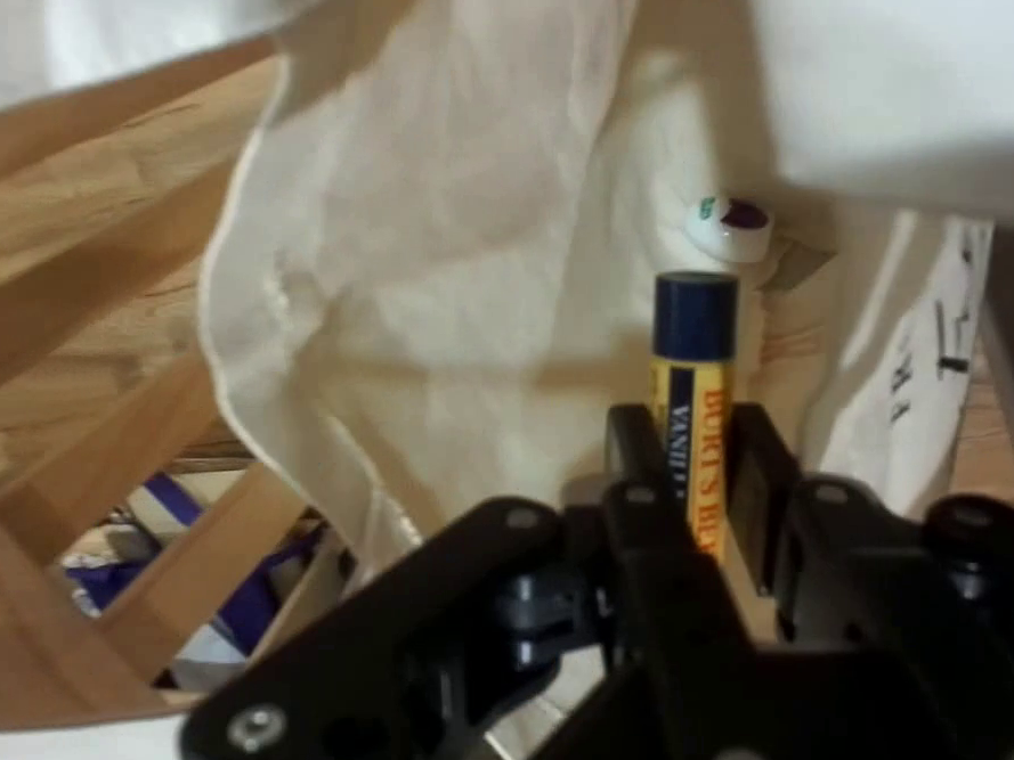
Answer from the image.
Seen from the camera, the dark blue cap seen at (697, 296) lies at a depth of 6 in.
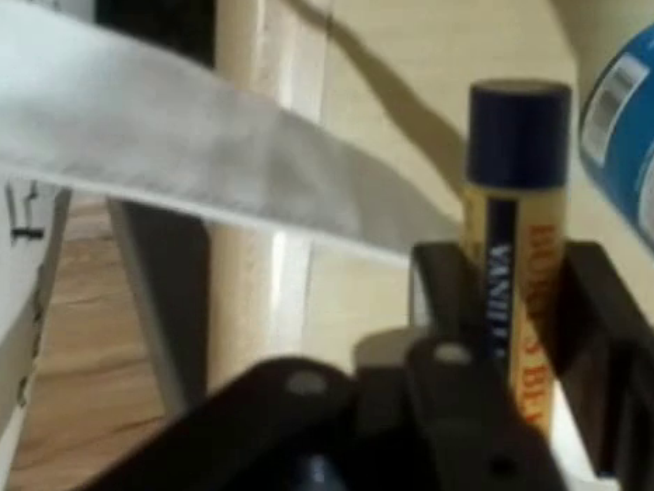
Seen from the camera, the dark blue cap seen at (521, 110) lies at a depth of 6 in.
